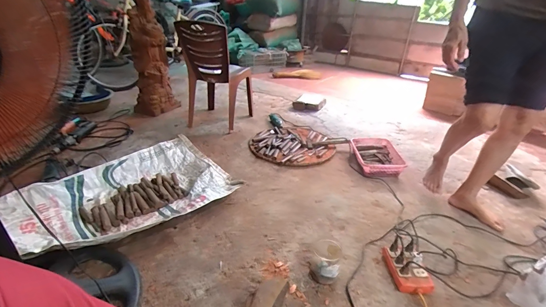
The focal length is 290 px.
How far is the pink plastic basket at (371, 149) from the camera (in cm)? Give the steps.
Endpoints: (350, 139), (406, 166)
True span ≈ 33.3 cm
Apparent span = sqrt((406 - 350)^2 + (166 - 139)^2) = 62 px
Depth = focal length * true span / apparent span = 290 * 33.3 / 62 = 155.8 cm
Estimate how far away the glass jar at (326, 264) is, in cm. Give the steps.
Endpoints: (326, 239), (326, 284)
True span ≈ 14.8 cm
Apparent span = 284 - 239 = 45 px
Depth = focal length * true span / apparent span = 290 * 14.8 / 45 = 95.4 cm
